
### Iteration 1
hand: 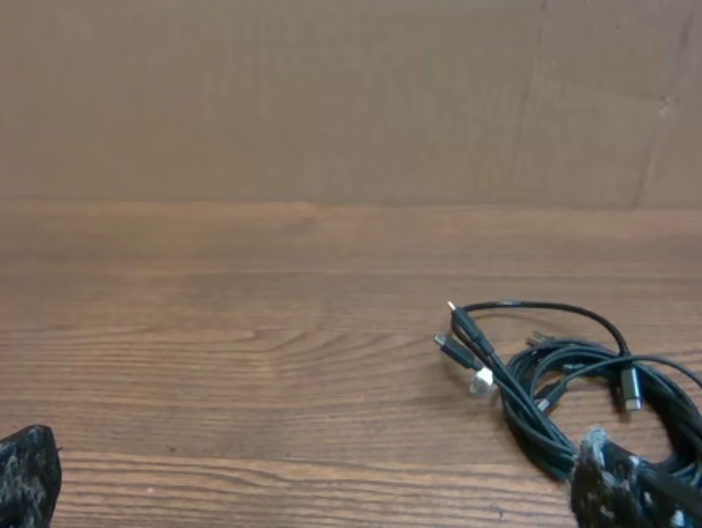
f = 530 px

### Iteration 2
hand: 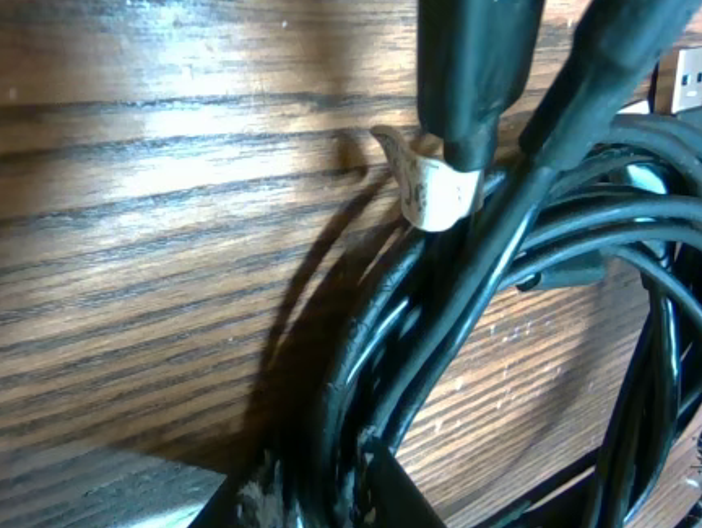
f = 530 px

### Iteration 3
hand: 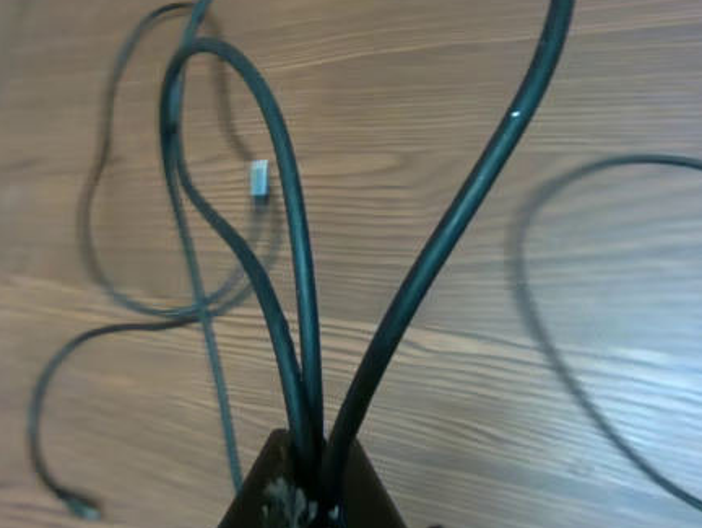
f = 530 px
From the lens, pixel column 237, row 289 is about 38 centimeters away.
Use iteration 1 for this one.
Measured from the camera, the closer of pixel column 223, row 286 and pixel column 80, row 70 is pixel column 223, row 286.
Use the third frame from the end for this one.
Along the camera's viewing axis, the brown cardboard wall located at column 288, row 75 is 54 centimeters out.
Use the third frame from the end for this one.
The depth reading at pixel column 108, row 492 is 27 centimeters.
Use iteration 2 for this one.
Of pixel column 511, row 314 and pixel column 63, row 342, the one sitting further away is pixel column 511, row 314.
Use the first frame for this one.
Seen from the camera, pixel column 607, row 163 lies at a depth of 59 centimeters.
